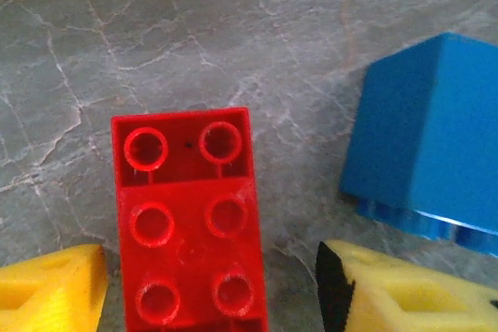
> If fog creeps into the image from the top edge, which of the red six-stud brick seen at (190, 219) or the blue cube seen at (432, 143) is swallowed first?
The blue cube
> Taking error as where the robot ended minus where it should be, in image x increasing rightward: if it should be at the blue cube seen at (432, 143) but ended at the red six-stud brick seen at (190, 219), is the error negative or positive?
Negative
> Looking at a see-through print of this image from the printed side, is the red six-stud brick seen at (190, 219) to the left or right of the blue cube seen at (432, 143)?
Left
> Scanning upward from the bottom edge of the image, which of the blue cube seen at (432, 143) or the red six-stud brick seen at (190, 219) do you hit last?
The blue cube
